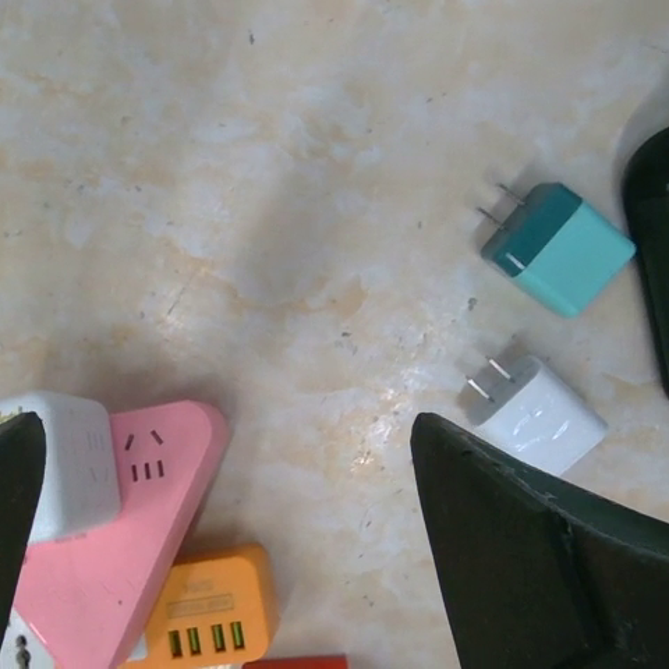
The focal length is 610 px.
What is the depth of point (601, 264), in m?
0.246
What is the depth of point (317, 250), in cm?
28.4
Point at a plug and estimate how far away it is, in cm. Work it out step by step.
Position in the image: (559, 250)
Edge pixels: (513, 211), (604, 287)
Size in the image = sqrt((604 - 513)^2 + (287 - 211)^2) = 119 px
Real size ≈ 4.9 cm
Depth = focal length * real size / size in the image = 610 * 4.9 / 119 = 25.1 cm
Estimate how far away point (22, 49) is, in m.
0.278
